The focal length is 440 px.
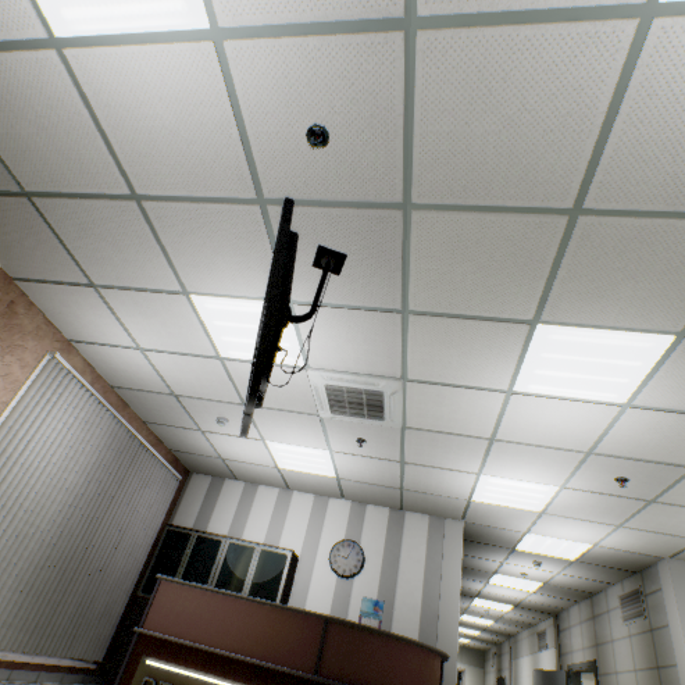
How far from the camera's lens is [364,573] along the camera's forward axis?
7.00 meters

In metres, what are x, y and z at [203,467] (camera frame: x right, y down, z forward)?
(-2.52, 2.27, 7.95)

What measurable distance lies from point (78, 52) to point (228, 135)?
35.9 inches

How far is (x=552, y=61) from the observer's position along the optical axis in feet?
7.00

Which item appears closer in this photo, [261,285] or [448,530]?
[261,285]

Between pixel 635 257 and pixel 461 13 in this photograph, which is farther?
pixel 635 257

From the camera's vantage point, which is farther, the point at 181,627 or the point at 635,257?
the point at 181,627

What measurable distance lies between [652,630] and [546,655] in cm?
622

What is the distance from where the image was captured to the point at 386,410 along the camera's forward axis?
4.89m

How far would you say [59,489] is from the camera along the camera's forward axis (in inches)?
203

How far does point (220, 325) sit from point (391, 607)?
5150mm

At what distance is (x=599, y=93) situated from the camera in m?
2.20

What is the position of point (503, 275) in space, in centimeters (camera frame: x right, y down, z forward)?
(114, -47, 318)

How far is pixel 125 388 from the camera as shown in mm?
6011

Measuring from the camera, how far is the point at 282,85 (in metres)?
2.46

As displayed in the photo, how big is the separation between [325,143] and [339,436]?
13.0 ft

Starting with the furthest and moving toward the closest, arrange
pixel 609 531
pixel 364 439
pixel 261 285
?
pixel 609 531, pixel 364 439, pixel 261 285

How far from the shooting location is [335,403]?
5.01 meters

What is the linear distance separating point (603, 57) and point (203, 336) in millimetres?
3849

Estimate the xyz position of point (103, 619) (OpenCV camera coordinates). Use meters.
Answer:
(-3.36, 3.89, 6.12)

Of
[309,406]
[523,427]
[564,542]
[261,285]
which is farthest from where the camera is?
[564,542]

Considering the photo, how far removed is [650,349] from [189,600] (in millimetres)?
4390

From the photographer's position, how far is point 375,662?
362 centimetres
